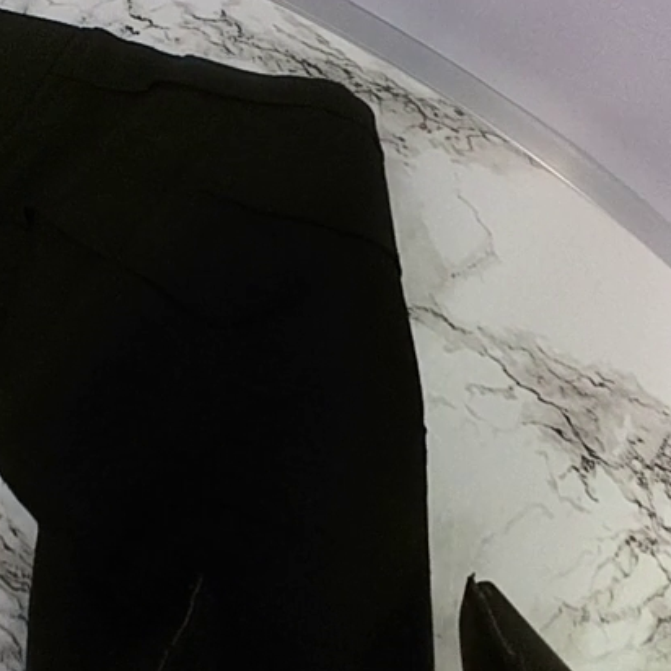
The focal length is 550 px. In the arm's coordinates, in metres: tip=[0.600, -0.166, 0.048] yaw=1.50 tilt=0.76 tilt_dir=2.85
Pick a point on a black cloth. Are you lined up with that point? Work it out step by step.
Black cloth: at (145, 243)
Where the gripper would land if lowered straight down: (325, 598)
Error right in the image ≈ -0.042 m
Error up in the image ≈ 0.081 m
Image right, in the arm's axes = (cos(yaw), sin(yaw)) = (cos(1.50), sin(1.50)) = (0.071, 0.997)
Image up, in the arm's axes = (-sin(yaw), cos(yaw)) = (-0.997, 0.071)
Move = error right · image right + error up · image up = -0.042 · (0.071, 0.997) + 0.081 · (-0.997, 0.071) = (-0.084, -0.036) m
Target = tip + move = (0.600, -0.166) + (-0.084, -0.036) = (0.516, -0.202) m
Distance to move = √((-0.084)² + (-0.036)²) = 0.091 m
Lined up (within 0.02 m)? 0.091 ≥ 0.02, so no
